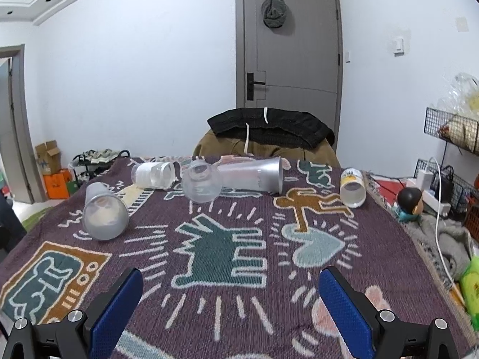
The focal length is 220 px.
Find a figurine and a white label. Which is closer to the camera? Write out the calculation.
Figurine: at (411, 202), depth ≈ 34.4 cm
White label: at (146, 174), depth ≈ 51.0 cm
Comparison: 34.4 < 51.0
Closer: figurine
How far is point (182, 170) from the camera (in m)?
0.633
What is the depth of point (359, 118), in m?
1.274
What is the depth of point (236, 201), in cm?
47.3
